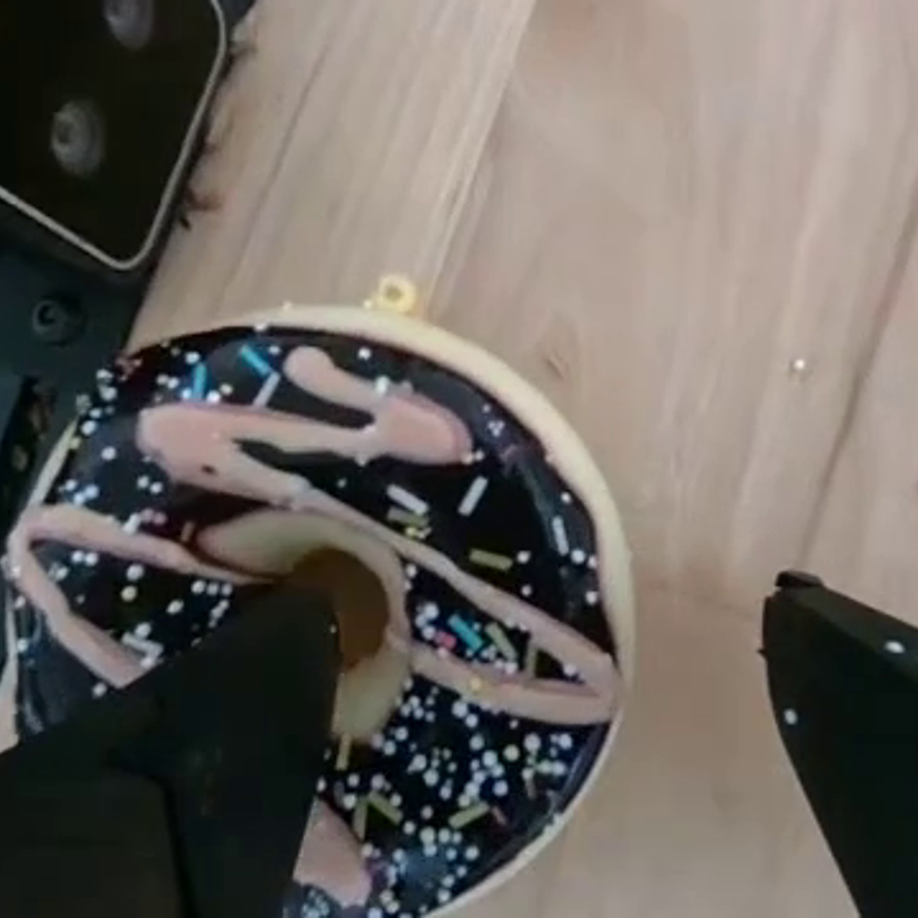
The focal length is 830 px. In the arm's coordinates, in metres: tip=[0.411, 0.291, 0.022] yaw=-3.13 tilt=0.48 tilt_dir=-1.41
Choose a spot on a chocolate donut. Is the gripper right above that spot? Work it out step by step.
Chocolate donut: pixel (320, 592)
Where the gripper would land: (550, 604)
Error right in the picture ≈ -0.028 m
Error up in the picture ≈ 0.001 m
Picture right, in the arm's axes = (cos(yaw), sin(yaw)) = (cos(-3.13), sin(-3.13)) = (-1.000, -0.012)
Picture up, in the arm's axes = (-sin(yaw), cos(yaw)) = (0.012, -1.000)
Move = error right × picture right + error up × picture up = -0.028 × (-1.000, -0.012) + 0.001 × (0.012, -1.000) = (0.028, -0.001) m
New position = tip + move = (0.411, 0.291) + (0.028, -0.001) = (0.439, 0.290) m
Distance to move = √(0.028² + (-0.001)²) = 0.028 m
Lined up (within 0.02 m)? 0.028 ≥ 0.02, so no
